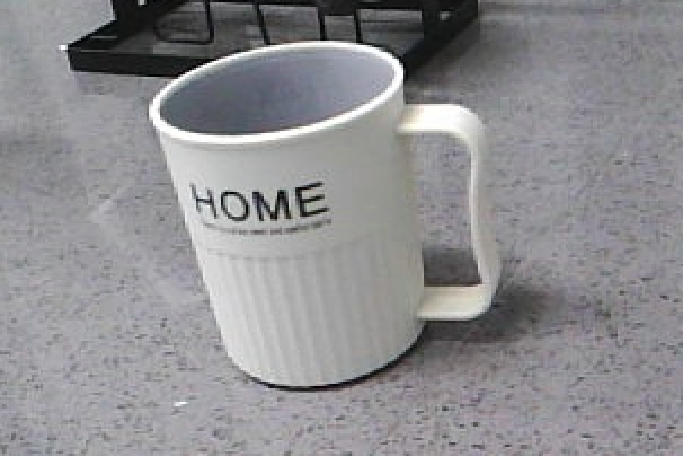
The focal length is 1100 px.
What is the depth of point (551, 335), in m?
0.386
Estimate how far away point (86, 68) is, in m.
0.699
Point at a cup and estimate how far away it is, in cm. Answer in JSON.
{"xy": [285, 152], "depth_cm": 32.2}
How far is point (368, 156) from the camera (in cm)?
33.5
